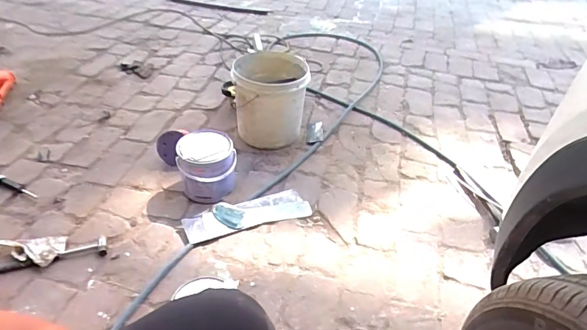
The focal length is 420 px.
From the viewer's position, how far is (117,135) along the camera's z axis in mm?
1562

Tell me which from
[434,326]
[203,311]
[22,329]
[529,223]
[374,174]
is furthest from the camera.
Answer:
[374,174]

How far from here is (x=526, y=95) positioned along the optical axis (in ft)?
6.108

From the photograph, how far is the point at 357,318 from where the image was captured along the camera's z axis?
991mm

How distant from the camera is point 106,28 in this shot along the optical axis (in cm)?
238.8

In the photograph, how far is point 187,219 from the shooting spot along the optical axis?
1.209 meters

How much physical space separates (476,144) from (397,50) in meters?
0.849

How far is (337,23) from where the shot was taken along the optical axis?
108.11 inches

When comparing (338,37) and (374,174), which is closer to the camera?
(374,174)

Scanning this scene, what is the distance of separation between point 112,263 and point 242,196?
0.412 m

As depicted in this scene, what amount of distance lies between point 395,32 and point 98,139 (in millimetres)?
1711

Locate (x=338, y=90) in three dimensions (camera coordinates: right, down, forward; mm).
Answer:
(201, -328, 1860)

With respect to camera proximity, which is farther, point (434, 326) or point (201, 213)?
point (201, 213)

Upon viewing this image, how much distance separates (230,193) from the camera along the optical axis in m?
1.307

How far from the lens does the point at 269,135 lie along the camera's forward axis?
59.72 inches

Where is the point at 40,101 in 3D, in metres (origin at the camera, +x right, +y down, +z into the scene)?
(-1.080, -0.273, 1.798)

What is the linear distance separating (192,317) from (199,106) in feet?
4.714

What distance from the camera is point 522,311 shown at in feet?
1.707

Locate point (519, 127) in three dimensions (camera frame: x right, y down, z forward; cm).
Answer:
(89.5, -14.7, 166.5)

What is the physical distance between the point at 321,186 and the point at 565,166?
2.905ft

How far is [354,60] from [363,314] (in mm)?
1446

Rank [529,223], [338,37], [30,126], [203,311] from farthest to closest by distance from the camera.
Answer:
1. [338,37]
2. [30,126]
3. [529,223]
4. [203,311]
